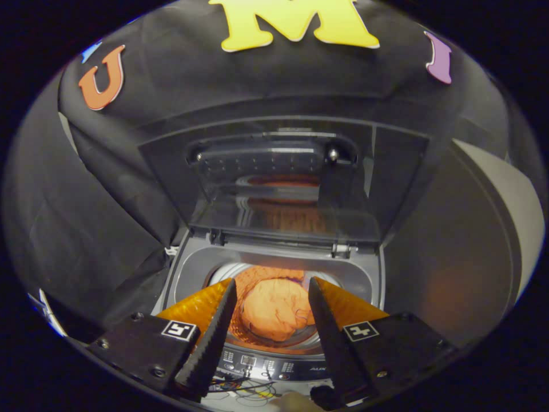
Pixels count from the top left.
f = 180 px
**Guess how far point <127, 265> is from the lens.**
Somewhere near 76.5 centimeters.

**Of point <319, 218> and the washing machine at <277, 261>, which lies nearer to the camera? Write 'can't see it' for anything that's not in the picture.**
Pretty sure it's point <319, 218>.

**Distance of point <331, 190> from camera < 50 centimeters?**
yes

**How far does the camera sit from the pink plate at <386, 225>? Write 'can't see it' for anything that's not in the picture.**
can't see it

